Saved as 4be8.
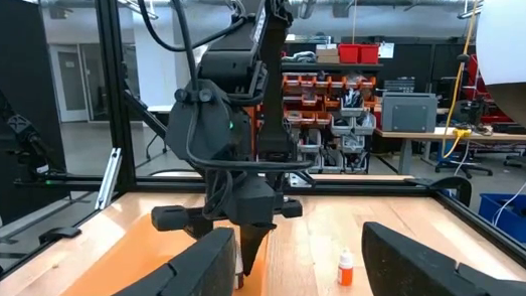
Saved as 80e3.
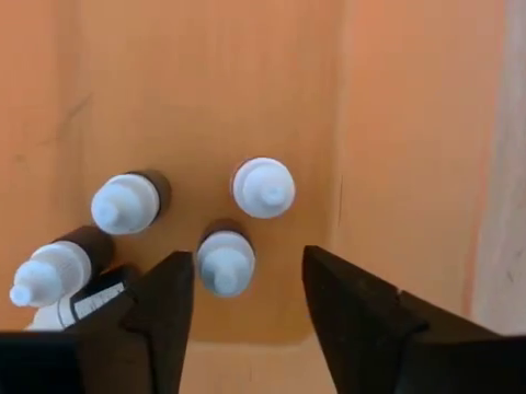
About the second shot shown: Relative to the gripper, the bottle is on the left.
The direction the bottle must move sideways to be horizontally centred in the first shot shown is left.
